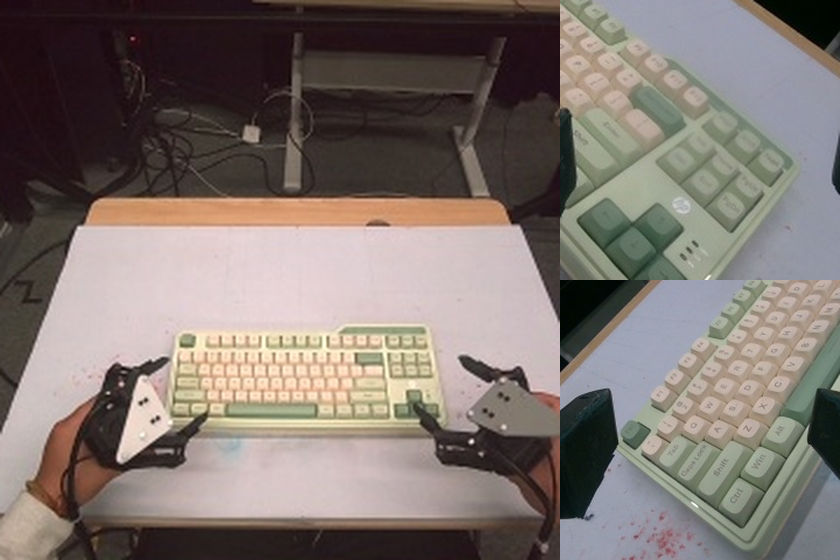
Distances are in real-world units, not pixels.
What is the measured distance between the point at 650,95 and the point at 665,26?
0.534 feet

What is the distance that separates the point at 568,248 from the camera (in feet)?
0.526

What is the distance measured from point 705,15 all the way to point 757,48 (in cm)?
7.3

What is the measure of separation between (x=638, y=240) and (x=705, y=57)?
0.756 ft

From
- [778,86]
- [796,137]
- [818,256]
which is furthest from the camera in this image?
[778,86]

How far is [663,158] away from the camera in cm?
20.6

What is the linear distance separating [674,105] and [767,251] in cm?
11.1

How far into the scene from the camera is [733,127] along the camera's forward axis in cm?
23.2

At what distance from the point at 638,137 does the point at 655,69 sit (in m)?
0.059

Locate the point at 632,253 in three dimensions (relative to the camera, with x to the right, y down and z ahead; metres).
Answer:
(-0.031, 0.051, 0.161)

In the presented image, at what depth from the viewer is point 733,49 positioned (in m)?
0.386

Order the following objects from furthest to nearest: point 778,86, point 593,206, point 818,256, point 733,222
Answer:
point 778,86, point 818,256, point 733,222, point 593,206

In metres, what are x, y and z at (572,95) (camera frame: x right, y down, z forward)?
(-0.076, -0.027, 0.205)

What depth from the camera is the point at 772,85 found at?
0.369 meters

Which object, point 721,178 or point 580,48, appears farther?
point 580,48

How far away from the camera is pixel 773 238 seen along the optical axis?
0.786ft

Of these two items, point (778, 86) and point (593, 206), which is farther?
point (778, 86)

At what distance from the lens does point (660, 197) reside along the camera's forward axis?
7.58 inches

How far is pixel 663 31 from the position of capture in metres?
0.355

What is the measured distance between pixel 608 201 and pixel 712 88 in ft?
0.417

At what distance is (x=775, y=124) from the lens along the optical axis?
32.7 centimetres

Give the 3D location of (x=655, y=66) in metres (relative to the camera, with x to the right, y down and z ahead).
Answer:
(-0.032, -0.052, 0.244)
